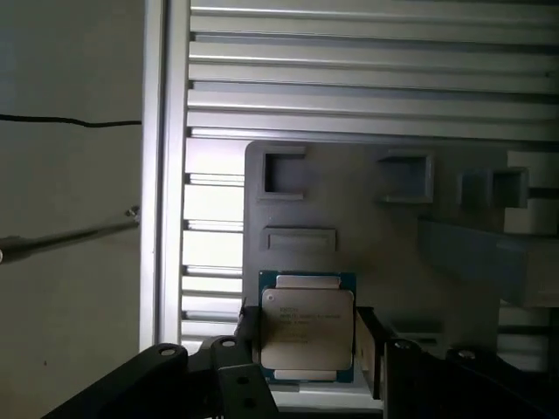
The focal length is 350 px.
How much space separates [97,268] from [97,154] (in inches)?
14.79

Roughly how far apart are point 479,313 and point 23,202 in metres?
1.34

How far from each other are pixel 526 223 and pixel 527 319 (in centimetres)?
8.3

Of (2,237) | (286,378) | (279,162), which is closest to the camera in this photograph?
(286,378)

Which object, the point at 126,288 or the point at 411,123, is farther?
the point at 126,288

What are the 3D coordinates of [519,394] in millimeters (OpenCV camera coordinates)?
(59, 45, 84)

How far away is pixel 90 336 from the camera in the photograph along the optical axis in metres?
1.16

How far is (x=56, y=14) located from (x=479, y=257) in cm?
141.1

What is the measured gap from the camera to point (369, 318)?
0.482ft

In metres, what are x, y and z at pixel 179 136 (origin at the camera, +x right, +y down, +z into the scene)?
(-0.085, -0.065, 0.292)

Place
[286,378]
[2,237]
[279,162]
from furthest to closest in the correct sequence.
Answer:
[2,237] → [279,162] → [286,378]

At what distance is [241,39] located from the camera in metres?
0.29

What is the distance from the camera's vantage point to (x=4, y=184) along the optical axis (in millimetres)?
1138

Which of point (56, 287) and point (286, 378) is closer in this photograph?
point (286, 378)

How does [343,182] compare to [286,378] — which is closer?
[286,378]

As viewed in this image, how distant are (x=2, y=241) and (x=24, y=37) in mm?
665

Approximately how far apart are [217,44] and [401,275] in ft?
0.81

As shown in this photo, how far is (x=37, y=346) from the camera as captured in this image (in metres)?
1.16

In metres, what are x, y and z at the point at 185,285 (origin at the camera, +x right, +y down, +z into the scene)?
(-0.082, 0.062, 0.300)

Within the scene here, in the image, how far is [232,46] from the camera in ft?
0.94

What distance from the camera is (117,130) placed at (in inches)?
44.11

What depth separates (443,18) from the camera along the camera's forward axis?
284 mm

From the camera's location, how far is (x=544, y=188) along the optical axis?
290mm
